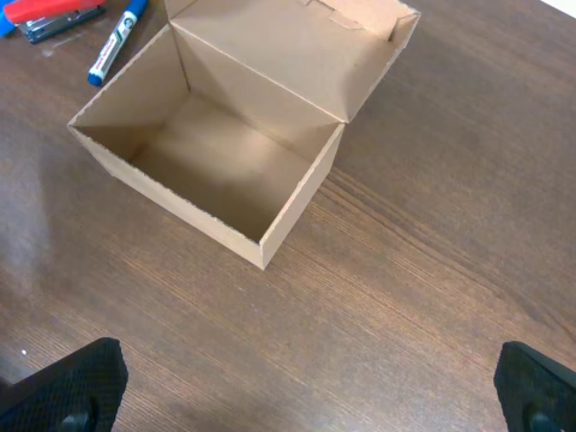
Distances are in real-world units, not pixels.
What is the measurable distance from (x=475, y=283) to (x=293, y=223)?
205 millimetres

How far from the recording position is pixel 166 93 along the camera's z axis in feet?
1.378

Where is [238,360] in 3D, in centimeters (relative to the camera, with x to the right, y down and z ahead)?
(-4.7, 13.8, 37.4)

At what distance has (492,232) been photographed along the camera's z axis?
421 mm

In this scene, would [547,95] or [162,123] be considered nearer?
[162,123]

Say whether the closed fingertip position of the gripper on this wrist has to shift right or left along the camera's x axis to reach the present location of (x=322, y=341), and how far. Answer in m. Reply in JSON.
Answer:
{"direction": "right", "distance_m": 0.028}

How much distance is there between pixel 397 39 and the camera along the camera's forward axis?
393 millimetres

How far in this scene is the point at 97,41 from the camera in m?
0.476

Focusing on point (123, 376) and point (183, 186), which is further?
point (183, 186)

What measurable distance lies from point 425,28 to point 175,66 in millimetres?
326

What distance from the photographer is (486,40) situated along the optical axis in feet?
1.641

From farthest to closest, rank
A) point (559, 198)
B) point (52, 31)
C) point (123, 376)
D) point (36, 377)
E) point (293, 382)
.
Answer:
1. point (52, 31)
2. point (559, 198)
3. point (293, 382)
4. point (123, 376)
5. point (36, 377)

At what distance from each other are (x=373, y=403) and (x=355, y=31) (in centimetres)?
37.0

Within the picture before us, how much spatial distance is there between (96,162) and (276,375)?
11.46 inches

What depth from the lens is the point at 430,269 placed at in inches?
15.98

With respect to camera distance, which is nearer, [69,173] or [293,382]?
[293,382]

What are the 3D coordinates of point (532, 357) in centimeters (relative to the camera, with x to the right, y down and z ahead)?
(5.2, 3.0, 7.9)

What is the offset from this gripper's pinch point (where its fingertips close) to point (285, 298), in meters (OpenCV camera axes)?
(-0.008, 0.048, 0.298)

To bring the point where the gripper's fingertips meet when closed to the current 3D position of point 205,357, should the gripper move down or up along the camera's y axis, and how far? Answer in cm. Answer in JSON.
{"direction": "down", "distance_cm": 9.9}

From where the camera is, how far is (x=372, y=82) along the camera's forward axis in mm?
366

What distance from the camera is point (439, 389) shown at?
0.371 meters

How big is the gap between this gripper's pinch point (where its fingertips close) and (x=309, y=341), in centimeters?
30.0

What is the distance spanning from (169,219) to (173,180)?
0.043m

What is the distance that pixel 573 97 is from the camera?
1.567ft

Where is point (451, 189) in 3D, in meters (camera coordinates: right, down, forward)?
(0.188, -0.031, 0.434)

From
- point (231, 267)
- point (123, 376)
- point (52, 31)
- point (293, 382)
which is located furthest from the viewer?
point (52, 31)

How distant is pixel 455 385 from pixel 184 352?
265 millimetres
